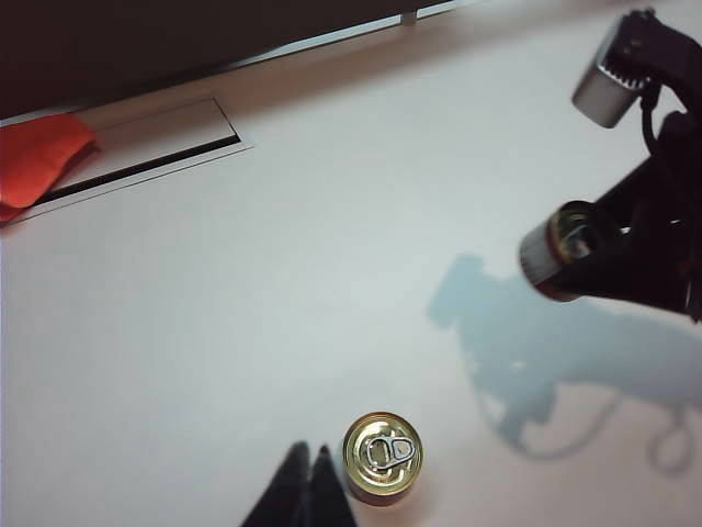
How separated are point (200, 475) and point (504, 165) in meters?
0.437

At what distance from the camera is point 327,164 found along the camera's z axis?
1.846 ft

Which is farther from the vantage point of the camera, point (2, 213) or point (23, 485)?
point (2, 213)

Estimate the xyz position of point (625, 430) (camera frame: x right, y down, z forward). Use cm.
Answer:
(20.5, 12.8, 38.7)

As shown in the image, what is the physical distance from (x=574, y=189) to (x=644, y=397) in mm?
237

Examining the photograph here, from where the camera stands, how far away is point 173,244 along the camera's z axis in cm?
48.9

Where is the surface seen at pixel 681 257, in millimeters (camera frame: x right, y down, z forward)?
(150, -3, 233)

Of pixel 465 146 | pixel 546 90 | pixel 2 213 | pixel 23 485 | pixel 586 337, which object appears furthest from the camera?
pixel 546 90

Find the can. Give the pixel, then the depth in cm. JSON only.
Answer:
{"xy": [383, 457], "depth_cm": 30.5}

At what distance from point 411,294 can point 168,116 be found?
378mm

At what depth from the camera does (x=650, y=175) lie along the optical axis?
0.291m

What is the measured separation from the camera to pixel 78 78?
0.572 metres

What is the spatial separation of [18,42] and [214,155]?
22.2 cm

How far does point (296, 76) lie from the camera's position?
0.664 meters

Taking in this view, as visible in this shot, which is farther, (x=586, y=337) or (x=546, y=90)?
(x=546, y=90)

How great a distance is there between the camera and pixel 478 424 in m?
0.387

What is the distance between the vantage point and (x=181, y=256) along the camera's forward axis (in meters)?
0.480

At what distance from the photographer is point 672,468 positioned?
14.57 inches
